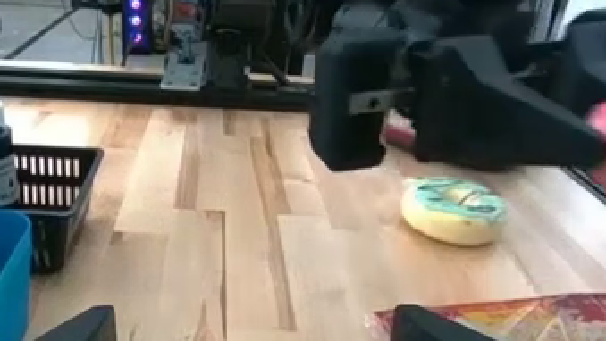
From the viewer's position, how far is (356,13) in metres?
0.36

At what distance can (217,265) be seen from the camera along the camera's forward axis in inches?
16.09

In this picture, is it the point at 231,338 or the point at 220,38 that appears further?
the point at 220,38

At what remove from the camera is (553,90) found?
0.998ft

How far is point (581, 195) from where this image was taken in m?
0.61

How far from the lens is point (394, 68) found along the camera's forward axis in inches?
10.71

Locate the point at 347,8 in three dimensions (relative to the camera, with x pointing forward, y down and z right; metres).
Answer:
(0.377, -0.099, 0.025)

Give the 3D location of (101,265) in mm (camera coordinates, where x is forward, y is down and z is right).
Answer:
(387, 66, -142)

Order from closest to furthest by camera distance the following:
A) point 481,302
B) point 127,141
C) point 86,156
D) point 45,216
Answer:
point 45,216
point 481,302
point 86,156
point 127,141

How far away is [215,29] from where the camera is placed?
70.2 cm

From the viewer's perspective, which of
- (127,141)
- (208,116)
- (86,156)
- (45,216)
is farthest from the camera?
(208,116)

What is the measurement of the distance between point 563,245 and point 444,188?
0.343 ft

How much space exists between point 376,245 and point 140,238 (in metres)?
0.18

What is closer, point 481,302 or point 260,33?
point 481,302

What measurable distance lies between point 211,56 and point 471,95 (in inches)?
20.01

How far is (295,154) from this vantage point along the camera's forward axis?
62.4 cm

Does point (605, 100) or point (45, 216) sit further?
point (45, 216)

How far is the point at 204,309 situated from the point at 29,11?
225.41 inches

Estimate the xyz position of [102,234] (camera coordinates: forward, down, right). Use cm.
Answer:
(42.3, 4.9, -15.3)

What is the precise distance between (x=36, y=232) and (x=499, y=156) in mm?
267

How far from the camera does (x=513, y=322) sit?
367 millimetres

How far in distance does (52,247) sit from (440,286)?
0.880 ft

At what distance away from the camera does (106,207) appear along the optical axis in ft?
1.52
